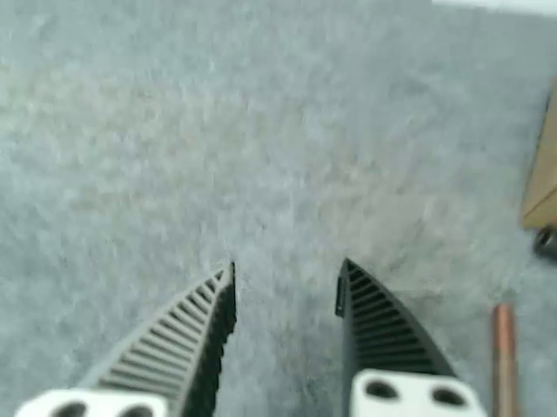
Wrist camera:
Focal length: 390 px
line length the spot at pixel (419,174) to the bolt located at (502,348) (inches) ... 4.1
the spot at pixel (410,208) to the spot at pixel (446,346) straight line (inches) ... 3.0
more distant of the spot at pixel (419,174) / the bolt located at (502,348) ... spot at pixel (419,174)
